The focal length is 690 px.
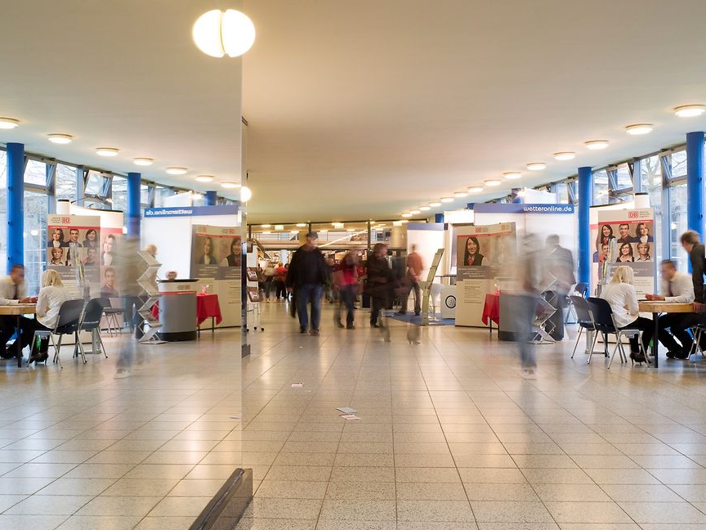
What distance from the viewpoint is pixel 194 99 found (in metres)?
2.38

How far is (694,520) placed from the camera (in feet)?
10.5

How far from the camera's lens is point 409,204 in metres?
23.9

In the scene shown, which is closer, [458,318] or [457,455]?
[457,455]

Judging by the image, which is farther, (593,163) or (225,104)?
(593,163)

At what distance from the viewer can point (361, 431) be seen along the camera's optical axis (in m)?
4.99

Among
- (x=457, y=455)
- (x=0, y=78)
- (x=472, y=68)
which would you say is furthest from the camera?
(x=472, y=68)

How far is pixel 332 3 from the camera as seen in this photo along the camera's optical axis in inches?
221

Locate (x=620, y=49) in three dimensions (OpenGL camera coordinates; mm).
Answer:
(2698, 2172, -7003)

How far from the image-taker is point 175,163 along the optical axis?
2139 mm

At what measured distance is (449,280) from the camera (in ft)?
60.4

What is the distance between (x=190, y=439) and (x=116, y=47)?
139cm

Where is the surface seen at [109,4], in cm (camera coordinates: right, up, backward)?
(-54, 58, -152)

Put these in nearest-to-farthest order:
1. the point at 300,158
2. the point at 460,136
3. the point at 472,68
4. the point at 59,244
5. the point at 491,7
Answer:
1. the point at 59,244
2. the point at 491,7
3. the point at 472,68
4. the point at 460,136
5. the point at 300,158

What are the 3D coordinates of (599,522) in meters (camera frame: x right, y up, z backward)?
(1.12, -1.17, -3.16)

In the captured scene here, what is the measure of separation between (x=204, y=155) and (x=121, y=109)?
937mm

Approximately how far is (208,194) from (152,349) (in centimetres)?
80

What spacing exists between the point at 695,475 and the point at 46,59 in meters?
3.87

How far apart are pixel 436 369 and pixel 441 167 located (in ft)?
25.6

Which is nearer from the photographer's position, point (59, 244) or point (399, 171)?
point (59, 244)

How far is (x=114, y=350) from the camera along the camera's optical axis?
6.64 feet

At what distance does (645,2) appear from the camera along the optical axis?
5.72 metres

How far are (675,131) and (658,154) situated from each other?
2556mm
